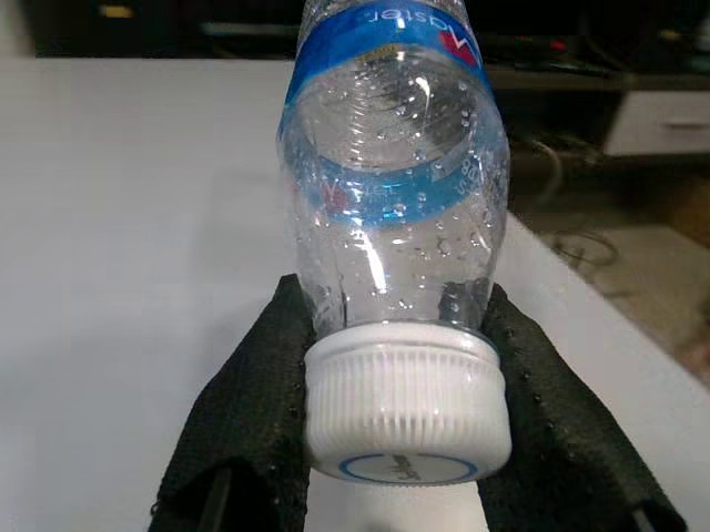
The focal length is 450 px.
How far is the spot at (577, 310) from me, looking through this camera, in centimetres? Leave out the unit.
22.9
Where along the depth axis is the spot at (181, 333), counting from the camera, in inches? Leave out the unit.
7.8
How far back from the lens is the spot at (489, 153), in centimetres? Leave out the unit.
8.7
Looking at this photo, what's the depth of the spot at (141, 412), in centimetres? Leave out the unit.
16.3
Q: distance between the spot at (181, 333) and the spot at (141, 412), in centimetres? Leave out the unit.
4.3
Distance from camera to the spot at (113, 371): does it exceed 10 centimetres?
yes
